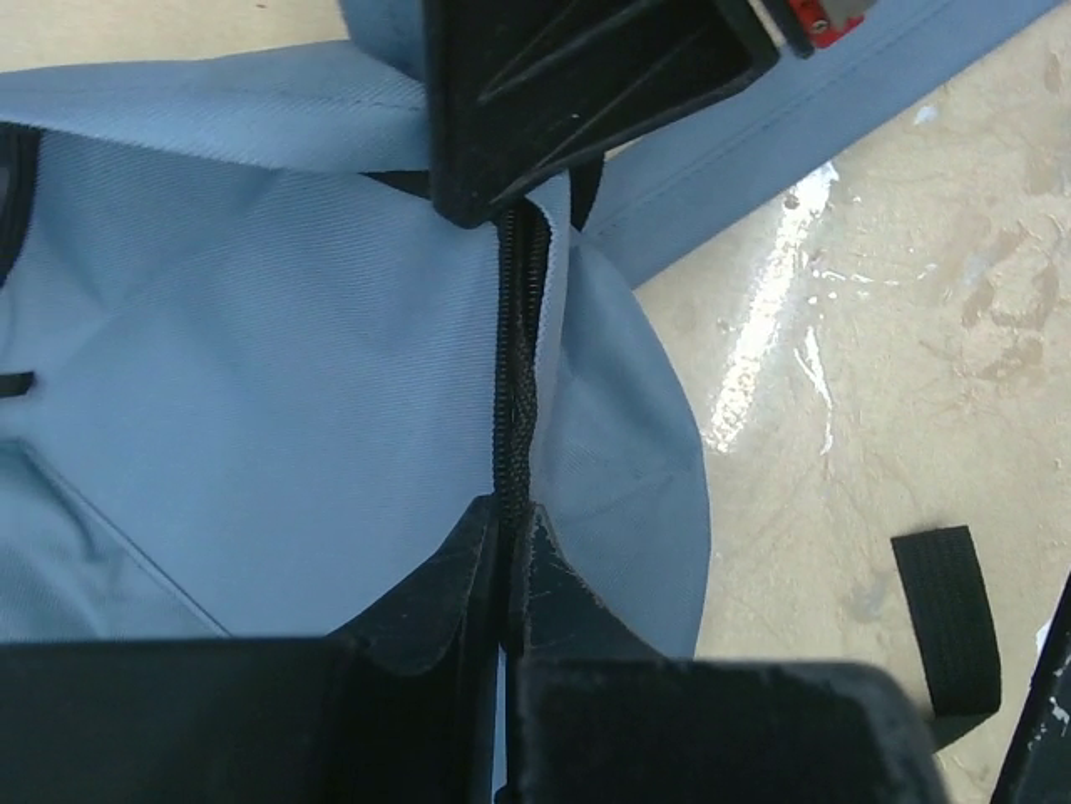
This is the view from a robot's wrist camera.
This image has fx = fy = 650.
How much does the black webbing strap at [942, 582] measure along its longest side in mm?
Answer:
approx. 74 millimetres
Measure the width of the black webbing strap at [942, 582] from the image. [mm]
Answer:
approx. 30 millimetres
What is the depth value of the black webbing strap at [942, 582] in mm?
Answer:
approx. 248 millimetres
